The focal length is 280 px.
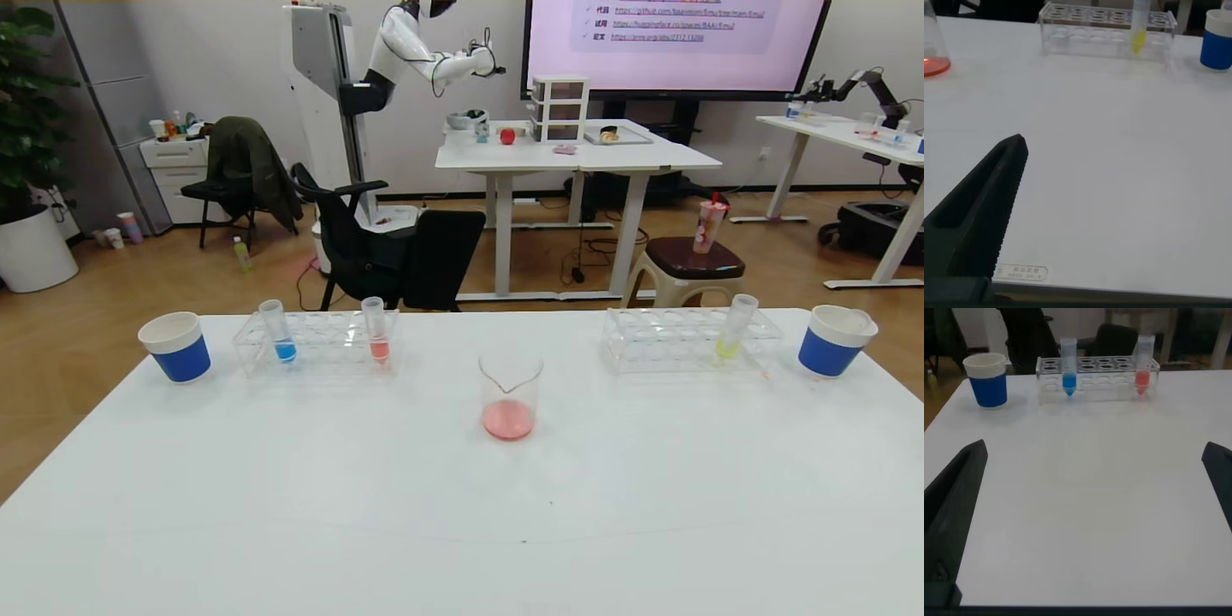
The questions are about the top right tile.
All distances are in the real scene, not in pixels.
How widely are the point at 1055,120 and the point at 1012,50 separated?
0.243 meters

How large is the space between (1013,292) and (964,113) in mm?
252

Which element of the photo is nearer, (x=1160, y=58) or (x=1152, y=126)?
(x=1152, y=126)

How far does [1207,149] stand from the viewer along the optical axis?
32.9 centimetres

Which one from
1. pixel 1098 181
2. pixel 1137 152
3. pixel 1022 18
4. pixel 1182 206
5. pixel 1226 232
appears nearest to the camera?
pixel 1226 232

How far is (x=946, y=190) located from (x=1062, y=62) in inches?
12.21

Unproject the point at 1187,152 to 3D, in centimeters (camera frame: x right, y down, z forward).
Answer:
(13.5, -0.3, 32.9)

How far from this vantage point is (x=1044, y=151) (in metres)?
0.334

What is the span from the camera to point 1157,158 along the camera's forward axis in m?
0.322

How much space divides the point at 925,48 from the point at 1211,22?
451 mm

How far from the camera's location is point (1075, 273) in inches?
8.82

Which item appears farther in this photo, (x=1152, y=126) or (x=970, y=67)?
(x=970, y=67)

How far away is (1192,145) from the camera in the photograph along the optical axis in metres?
0.337

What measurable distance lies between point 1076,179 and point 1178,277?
139mm

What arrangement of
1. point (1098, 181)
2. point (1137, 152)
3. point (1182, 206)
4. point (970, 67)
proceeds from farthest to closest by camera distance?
1. point (970, 67)
2. point (1137, 152)
3. point (1098, 181)
4. point (1182, 206)

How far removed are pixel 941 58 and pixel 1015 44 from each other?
0.149 m

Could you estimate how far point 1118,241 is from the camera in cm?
24.3

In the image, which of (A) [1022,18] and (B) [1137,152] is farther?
(A) [1022,18]

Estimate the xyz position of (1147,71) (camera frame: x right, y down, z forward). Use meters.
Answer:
(0.125, -0.148, 0.486)

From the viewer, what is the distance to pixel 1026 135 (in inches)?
14.06

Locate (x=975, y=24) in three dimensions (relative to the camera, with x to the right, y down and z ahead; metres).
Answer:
(-0.222, -0.286, 0.645)

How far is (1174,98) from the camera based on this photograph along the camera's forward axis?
418 mm

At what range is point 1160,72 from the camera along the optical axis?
481mm
